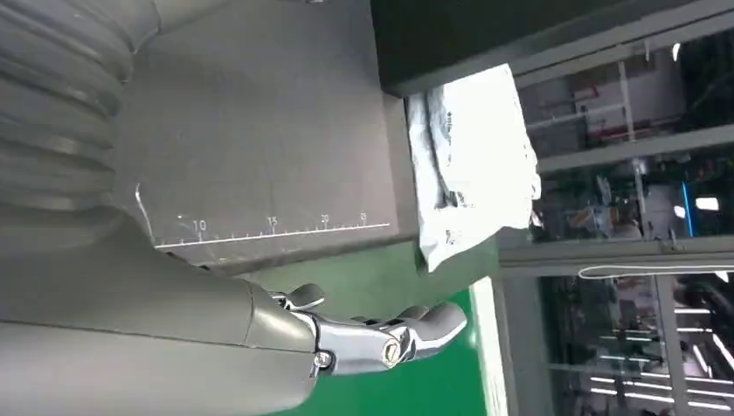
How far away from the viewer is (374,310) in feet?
1.254

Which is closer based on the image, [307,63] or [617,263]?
[307,63]

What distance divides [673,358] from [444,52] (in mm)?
2498

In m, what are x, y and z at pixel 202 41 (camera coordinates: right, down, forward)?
(-0.093, -0.094, 0.212)

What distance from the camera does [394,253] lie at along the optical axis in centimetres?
42.4

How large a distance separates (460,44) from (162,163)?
0.840 feet

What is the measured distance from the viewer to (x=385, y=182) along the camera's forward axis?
0.359 m

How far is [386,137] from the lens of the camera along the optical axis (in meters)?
0.372

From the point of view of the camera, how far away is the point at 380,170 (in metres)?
0.354

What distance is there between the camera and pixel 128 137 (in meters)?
0.174

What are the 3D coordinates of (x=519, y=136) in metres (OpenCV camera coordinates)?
(0.226, -0.106, 0.559)

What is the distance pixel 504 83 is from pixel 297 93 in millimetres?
376

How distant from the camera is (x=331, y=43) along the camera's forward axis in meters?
0.318

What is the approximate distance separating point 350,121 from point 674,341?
2.515 metres

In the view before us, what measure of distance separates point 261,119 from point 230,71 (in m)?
0.033

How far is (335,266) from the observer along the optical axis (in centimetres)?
34.0

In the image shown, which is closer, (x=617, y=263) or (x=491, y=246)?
(x=491, y=246)

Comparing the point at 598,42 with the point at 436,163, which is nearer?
the point at 436,163

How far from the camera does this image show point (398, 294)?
419 millimetres

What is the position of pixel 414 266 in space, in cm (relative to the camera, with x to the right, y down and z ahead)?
(5.8, 7.1, 45.7)

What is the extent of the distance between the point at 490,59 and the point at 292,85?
0.173m

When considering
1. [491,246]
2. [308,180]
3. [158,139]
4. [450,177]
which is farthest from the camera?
[491,246]

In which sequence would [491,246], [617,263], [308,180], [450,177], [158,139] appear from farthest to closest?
[617,263] → [491,246] → [450,177] → [308,180] → [158,139]
